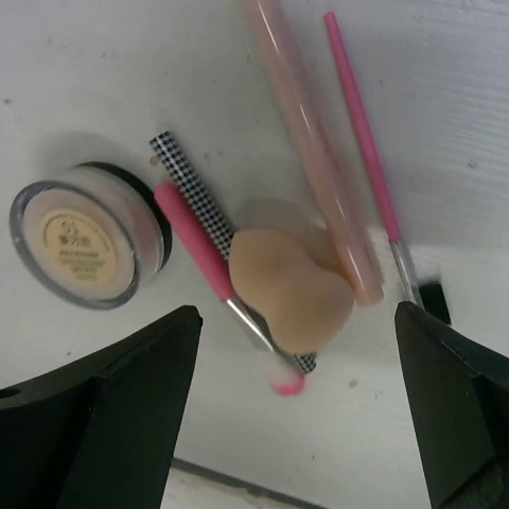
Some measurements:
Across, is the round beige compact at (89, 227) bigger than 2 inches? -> Yes
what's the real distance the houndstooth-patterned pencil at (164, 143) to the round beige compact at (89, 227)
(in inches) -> 1.8 inches
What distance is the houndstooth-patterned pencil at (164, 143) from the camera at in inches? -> 6.7 inches
